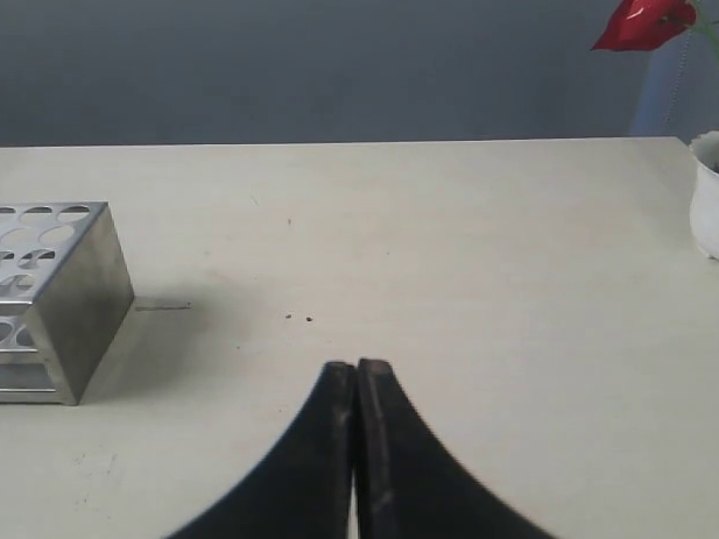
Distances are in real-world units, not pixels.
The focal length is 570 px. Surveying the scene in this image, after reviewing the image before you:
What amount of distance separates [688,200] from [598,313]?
0.217 metres

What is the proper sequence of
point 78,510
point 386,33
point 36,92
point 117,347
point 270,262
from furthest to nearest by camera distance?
point 36,92 > point 386,33 > point 270,262 > point 117,347 > point 78,510

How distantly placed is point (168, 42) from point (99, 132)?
0.704ft

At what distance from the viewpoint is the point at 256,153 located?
0.662 meters

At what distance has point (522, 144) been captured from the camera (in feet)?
2.201

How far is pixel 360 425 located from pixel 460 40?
884 mm

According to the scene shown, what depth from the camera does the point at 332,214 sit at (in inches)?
21.63

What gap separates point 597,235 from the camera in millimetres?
513

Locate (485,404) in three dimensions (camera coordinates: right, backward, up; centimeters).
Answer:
(7.8, -35.9, -8.3)

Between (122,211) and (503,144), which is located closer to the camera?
(122,211)

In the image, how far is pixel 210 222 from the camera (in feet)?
1.772

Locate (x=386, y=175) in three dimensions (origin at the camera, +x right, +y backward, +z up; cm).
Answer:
(2.9, -61.5, 10.2)

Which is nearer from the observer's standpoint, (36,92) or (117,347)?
(117,347)

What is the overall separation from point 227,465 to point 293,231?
245 mm

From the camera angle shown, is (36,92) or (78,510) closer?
(78,510)

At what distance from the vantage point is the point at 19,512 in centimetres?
30.8

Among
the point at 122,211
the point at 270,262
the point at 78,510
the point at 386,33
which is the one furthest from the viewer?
the point at 386,33

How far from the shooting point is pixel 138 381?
0.380 m

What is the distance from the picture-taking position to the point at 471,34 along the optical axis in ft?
2.866

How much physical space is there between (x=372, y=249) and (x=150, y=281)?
185mm

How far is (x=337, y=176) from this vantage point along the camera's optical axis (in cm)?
61.4

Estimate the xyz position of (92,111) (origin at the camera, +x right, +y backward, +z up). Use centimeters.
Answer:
(-45.4, -97.6, 27.0)

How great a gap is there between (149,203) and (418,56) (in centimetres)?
52.0
